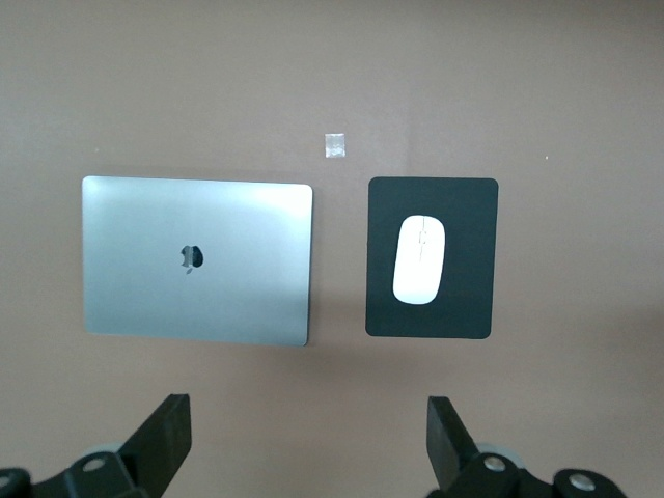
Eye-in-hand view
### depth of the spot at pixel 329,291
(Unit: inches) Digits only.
20.8

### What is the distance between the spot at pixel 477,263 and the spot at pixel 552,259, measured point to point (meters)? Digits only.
0.095

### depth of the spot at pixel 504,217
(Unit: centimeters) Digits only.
50.8

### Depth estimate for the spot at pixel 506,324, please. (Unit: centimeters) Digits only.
52.2

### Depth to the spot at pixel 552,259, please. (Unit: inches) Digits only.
20.1

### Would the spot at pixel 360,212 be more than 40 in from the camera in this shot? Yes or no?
No.

